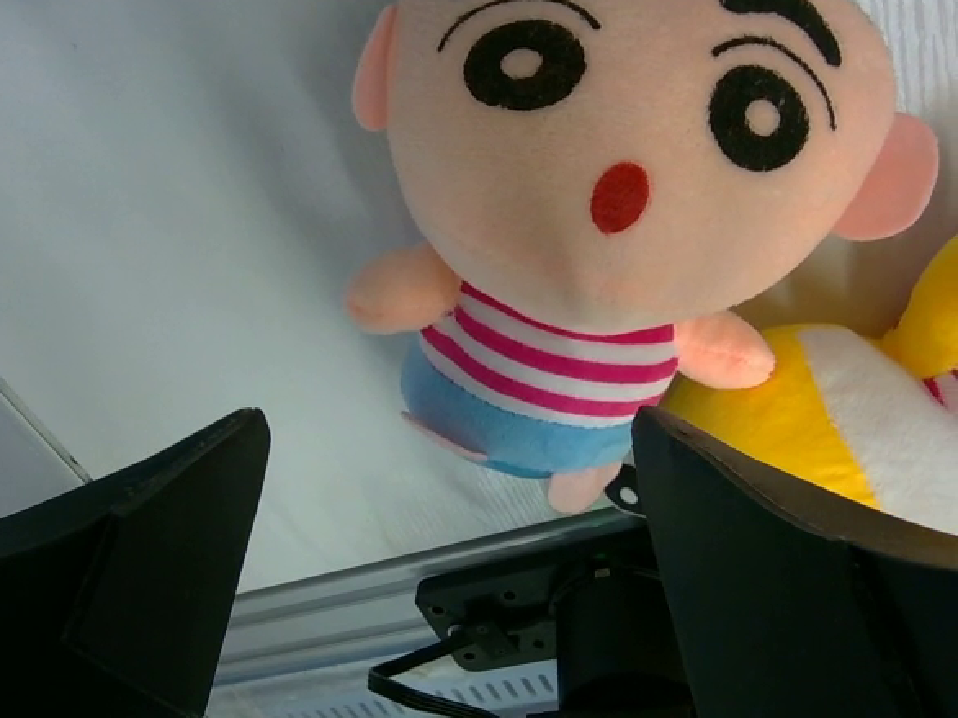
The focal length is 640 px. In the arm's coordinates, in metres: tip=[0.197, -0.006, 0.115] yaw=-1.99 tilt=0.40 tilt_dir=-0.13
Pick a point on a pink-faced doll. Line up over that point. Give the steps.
Pink-faced doll: pixel (631, 195)
Where the gripper would land: (465, 344)
Offset right in the image ≈ 0.037 m
Offset up in the image ≈ 0.053 m
Image right, in the arm's axes = (cos(yaw), sin(yaw)) = (cos(-1.99), sin(-1.99)) = (-0.407, -0.913)
Image up, in the arm's axes = (-sin(yaw), cos(yaw)) = (0.913, -0.407)
Move = offset right × image right + offset up × image up = 0.037 × (-0.407, -0.913) + 0.053 × (0.913, -0.407) = (0.033, -0.055) m
Target = tip + move = (0.197, -0.006) + (0.033, -0.055) = (0.230, -0.061) m
Distance to move = √(0.033² + (-0.055)²) = 0.064 m
Lined up already (within 0.02 m)? 0.064 ≥ 0.02, so no
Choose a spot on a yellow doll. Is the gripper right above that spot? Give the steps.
Yellow doll: pixel (867, 416)
Where the gripper would land: (465, 344)
Offset right in the image ≈ 0.116 m
Offset up in the image ≈ -0.019 m
Image right, in the arm's axes = (cos(yaw), sin(yaw)) = (cos(-1.99), sin(-1.99)) = (-0.407, -0.913)
Image up, in the arm's axes = (-sin(yaw), cos(yaw)) = (0.913, -0.407)
Move = offset right × image right + offset up × image up = 0.116 × (-0.407, -0.913) + (-0.019) × (0.913, -0.407) = (-0.065, -0.098) m
Target = tip + move = (0.197, -0.006) + (-0.065, -0.098) = (0.132, -0.104) m
Distance to move = √((-0.065)² + (-0.098)²) = 0.118 m
Lined up (within 0.02 m)? 0.118 ≥ 0.02, so no
